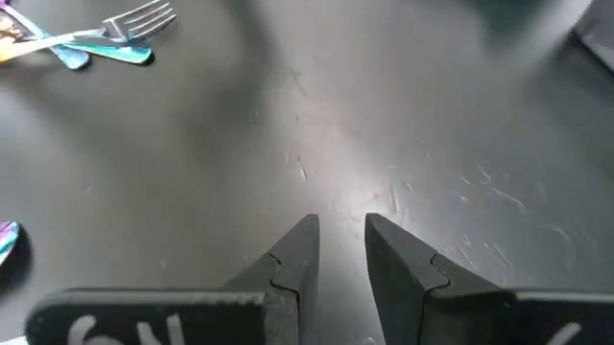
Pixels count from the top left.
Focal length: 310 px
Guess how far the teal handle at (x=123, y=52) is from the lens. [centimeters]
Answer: 28.5
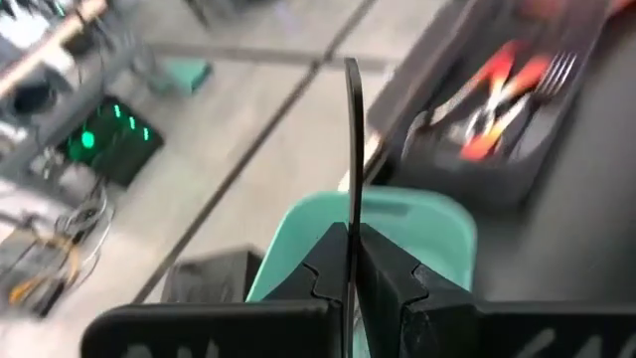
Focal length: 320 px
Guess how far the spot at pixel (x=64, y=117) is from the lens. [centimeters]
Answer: 203.0
